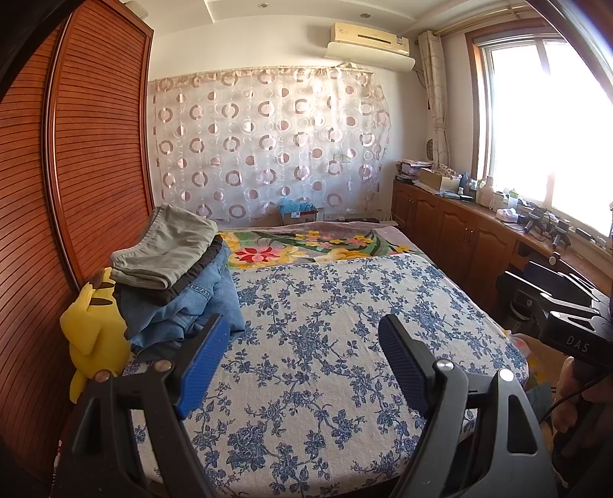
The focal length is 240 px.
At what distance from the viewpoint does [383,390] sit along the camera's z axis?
26.7 centimetres

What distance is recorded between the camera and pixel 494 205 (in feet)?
4.189

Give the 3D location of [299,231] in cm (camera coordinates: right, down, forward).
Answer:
(-3.4, -14.3, 148.1)

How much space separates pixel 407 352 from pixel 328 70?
2363mm

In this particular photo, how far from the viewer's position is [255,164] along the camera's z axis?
1985mm

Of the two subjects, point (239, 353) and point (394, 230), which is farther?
point (394, 230)

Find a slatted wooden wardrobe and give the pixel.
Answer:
(77, 172)

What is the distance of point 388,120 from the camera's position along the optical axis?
6.421 ft

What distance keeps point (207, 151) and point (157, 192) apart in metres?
0.642

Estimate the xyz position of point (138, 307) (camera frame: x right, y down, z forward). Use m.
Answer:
(-0.232, 0.073, 0.261)

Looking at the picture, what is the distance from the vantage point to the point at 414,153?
7.033ft

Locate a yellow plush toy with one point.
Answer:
(95, 337)

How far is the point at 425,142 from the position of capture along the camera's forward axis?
82.97 inches

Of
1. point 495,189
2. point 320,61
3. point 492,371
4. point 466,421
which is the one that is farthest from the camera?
point 320,61

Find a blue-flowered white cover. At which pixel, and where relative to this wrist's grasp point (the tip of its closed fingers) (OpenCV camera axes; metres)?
(345, 344), offset (0.063, 0.108, 0.219)

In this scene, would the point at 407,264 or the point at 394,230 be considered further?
the point at 394,230

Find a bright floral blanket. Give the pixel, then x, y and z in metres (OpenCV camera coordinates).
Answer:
(306,249), at (0.008, -0.028, 1.303)

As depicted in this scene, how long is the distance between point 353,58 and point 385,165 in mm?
1145

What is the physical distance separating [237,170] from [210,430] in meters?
2.077

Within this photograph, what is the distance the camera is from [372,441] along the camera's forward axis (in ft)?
0.658

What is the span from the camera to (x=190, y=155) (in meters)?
1.829
